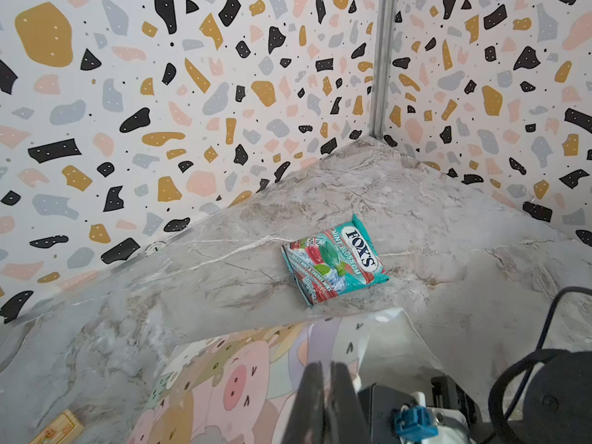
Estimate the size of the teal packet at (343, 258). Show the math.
Physical size ≈ 14.1 cm
Opposite edges: (295, 280), (373, 246)
Size in the image = √((373 - 295)² + (280 - 246)²) = 85 px
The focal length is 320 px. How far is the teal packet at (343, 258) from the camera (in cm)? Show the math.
Depth = focal length × physical size / size in the image = 320 × 14.1 / 85 = 53.1 cm
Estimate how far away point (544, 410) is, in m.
0.126
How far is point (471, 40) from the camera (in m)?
0.643
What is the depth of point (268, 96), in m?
0.632
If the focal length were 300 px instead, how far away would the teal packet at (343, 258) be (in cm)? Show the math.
Depth = focal length × physical size / size in the image = 300 × 14.1 / 85 = 49.8 cm
